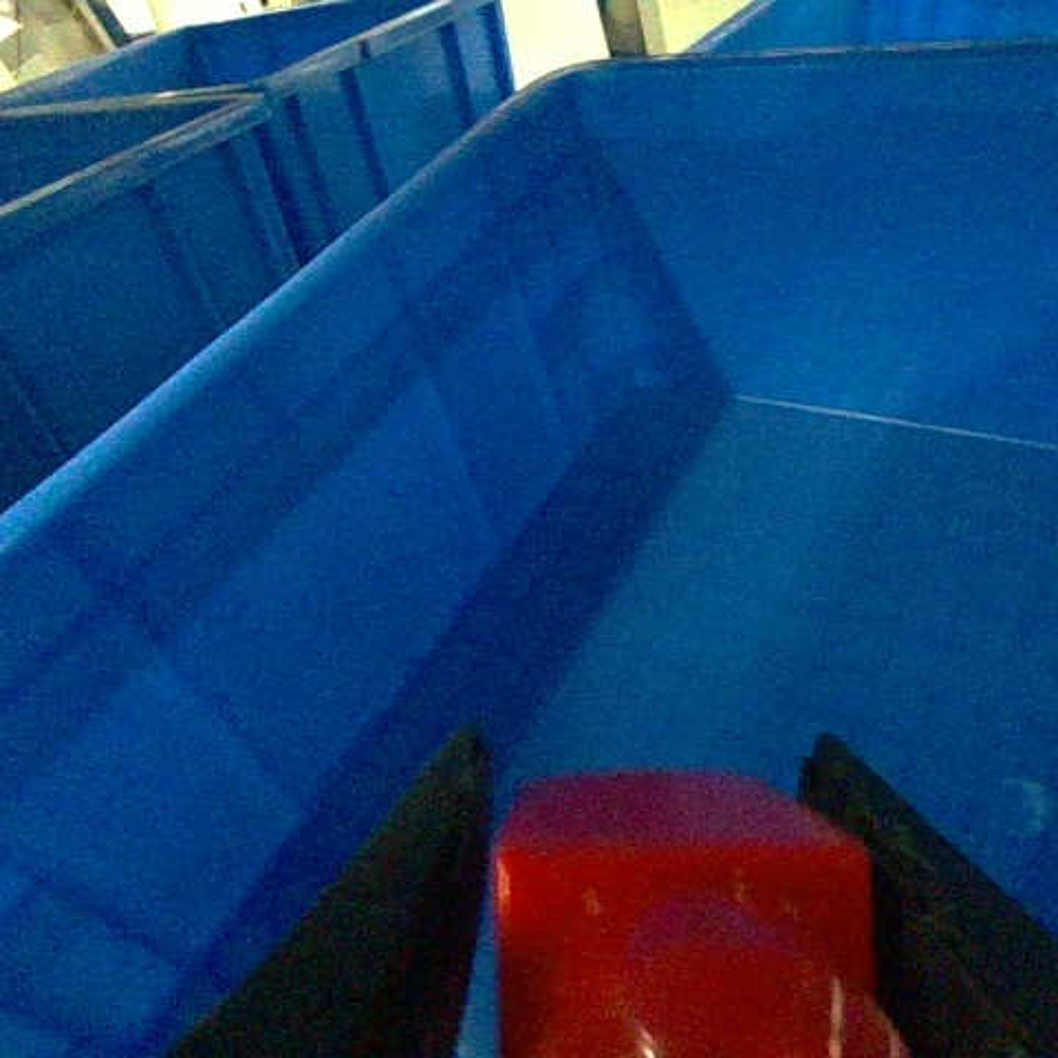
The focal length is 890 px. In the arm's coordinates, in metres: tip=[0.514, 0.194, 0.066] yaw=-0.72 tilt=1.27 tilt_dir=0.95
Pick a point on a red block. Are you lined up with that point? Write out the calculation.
Red block: pixel (679, 913)
Going straight down, the gripper lands: below the image
Gap right in the image ≈ 0.005 m
Gap up in the image ≈ -0.024 m, after correcting for the viewing angle (in raw pixels, the point is above the landing spot)
Image right, in the arm's axes = (cos(yaw), sin(yaw)) = (cos(-0.72), sin(-0.72)) = (0.752, -0.659)
Image up, in the arm's axes = (-sin(yaw), cos(yaw)) = (0.659, 0.752)
Move = gap right × image right + gap up × image up = 0.005 × (0.752, -0.659) + (-0.024) × (0.659, 0.752) = (-0.012, -0.021) m
New position = tip + move = (0.514, 0.194) + (-0.012, -0.021) = (0.502, 0.173) m
Length of the move = √((-0.012)² + (-0.021)²) = 0.024 m
Lined up (within 0.02 m)? 0.024 ≥ 0.02, so no
